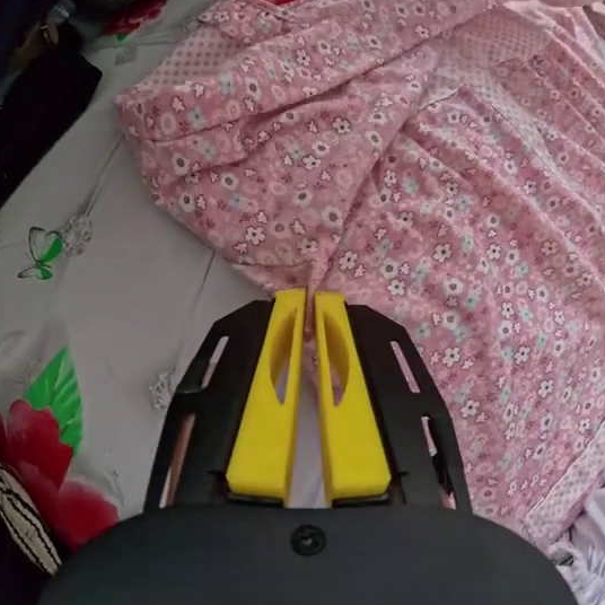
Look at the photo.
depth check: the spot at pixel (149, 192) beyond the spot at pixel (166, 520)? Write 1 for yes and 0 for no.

1

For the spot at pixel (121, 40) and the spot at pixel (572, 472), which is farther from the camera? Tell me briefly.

The spot at pixel (121, 40).

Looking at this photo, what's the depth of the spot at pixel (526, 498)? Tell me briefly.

About 18.3 cm from the camera.

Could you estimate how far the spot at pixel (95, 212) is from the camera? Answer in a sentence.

It's 21.5 cm away.

